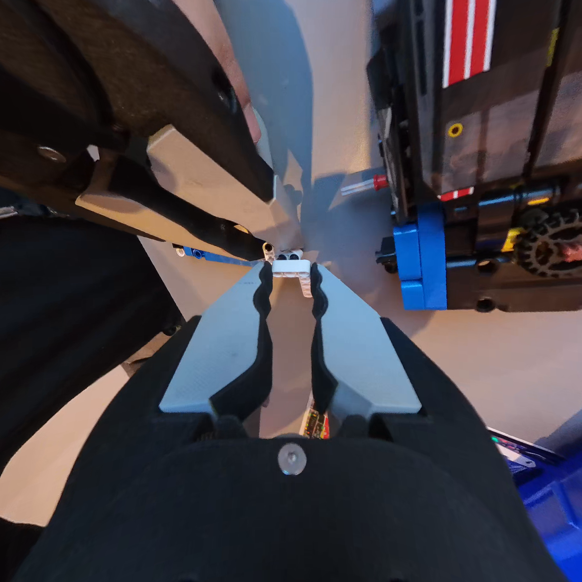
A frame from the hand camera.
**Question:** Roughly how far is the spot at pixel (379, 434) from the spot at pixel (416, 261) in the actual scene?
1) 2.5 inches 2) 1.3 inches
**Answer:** 1)

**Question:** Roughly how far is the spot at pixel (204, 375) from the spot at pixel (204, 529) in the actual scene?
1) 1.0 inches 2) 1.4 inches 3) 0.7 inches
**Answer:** 2)

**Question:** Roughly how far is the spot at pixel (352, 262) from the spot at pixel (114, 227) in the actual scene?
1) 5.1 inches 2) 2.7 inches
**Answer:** 1)

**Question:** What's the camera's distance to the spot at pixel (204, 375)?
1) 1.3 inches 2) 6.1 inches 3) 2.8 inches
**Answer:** 3)

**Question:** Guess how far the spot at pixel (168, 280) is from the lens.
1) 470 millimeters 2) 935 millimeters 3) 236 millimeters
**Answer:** 3)

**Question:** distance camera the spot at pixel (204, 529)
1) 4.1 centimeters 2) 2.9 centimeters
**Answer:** 1)

